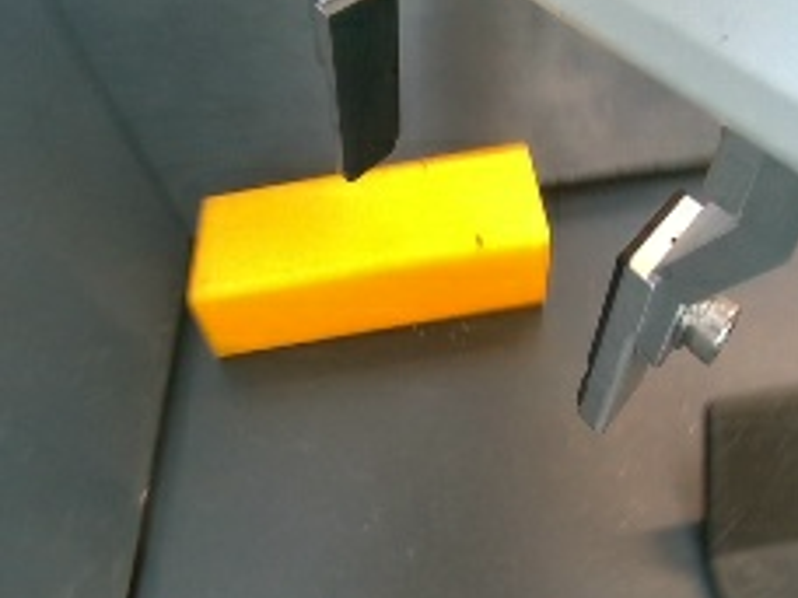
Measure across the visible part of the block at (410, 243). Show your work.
Actual size ≈ 14.9 cm
Edges: (190, 280), (545, 221)
Size in pixels = √((545 - 190)² + (280 - 221)²) = 360 px
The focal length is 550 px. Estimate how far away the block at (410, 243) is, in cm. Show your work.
Distance from the camera = focal length · actual size / size in pixels = 550 · 14.9 / 360 = 22.8 cm
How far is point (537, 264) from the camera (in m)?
0.23
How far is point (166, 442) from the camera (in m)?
0.23
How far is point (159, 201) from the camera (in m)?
0.26
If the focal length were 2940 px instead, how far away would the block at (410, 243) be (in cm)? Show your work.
Distance from the camera = focal length · actual size / size in pixels = 2940 · 14.9 / 360 = 121.7 cm
